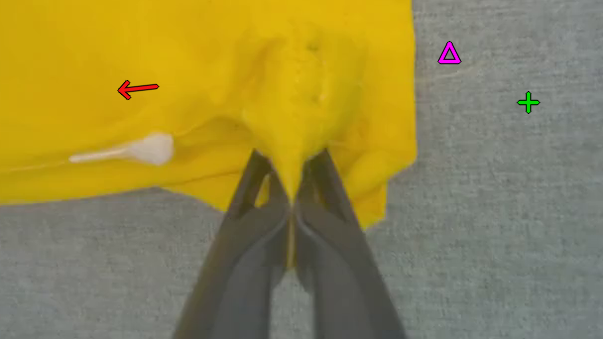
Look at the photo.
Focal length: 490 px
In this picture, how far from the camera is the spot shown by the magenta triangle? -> Roughly 5 inches.
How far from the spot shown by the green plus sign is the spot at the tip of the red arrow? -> Roughly 4 inches.
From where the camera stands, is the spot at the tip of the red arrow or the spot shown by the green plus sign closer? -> The spot shown by the green plus sign.
